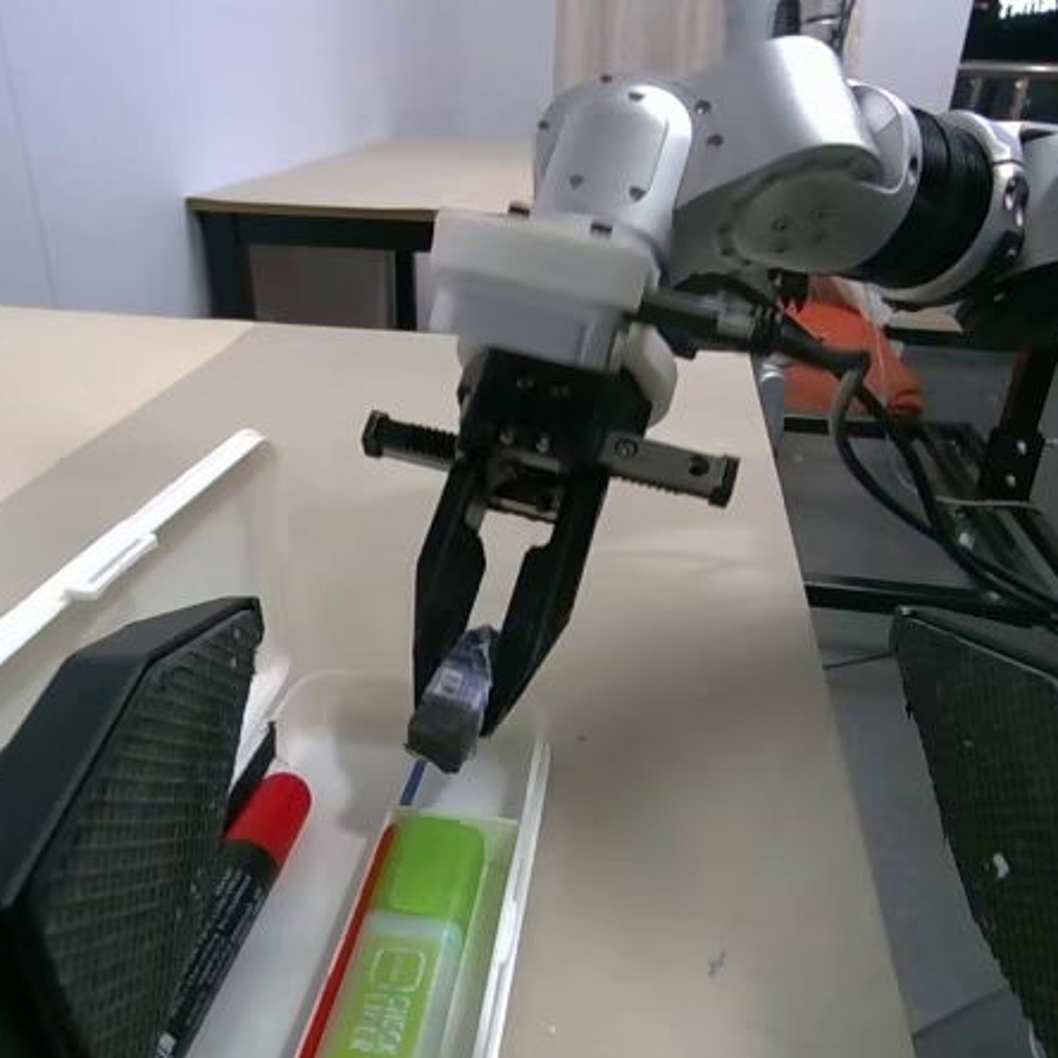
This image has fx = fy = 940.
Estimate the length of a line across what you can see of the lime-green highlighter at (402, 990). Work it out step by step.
Actual size ≈ 2.5 cm
Opposite edges: (348, 972), (449, 1007)
Size in pixels = √((449 − 348)² + (1007 − 972)²) = 107 px
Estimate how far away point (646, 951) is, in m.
0.234
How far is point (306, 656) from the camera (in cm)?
34.2
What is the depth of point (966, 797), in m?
0.087
